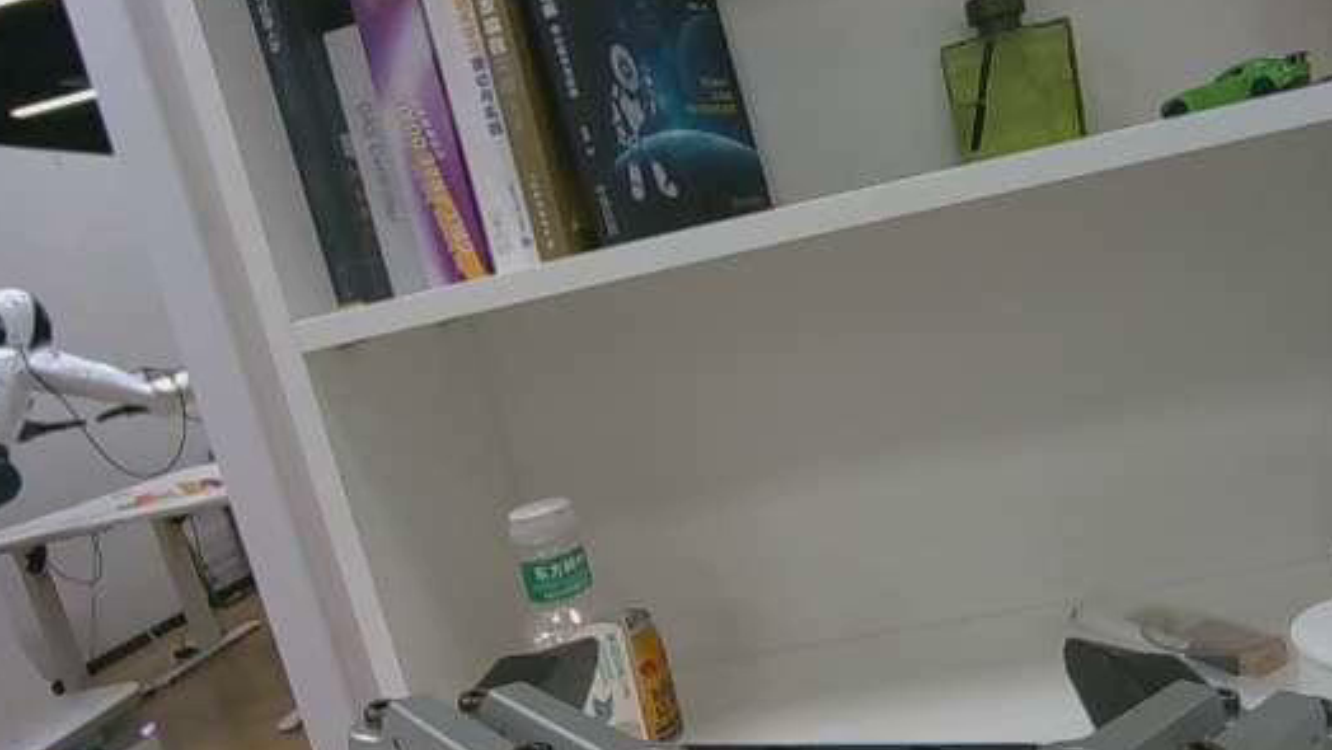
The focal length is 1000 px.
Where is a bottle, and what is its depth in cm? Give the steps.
Location: (1012, 77)
Opposite edges: (947, 81), (1074, 56)
Size in the image = sqrt((1074 - 947)**2 + (81 - 56)**2) = 129 px
Real size ~ 8.5 cm
Distance = focal length * real size / size in the image = 1000 * 8.5 / 129 = 65.9 cm
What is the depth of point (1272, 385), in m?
0.73
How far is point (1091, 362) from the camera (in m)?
0.75
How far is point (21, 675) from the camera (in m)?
2.39
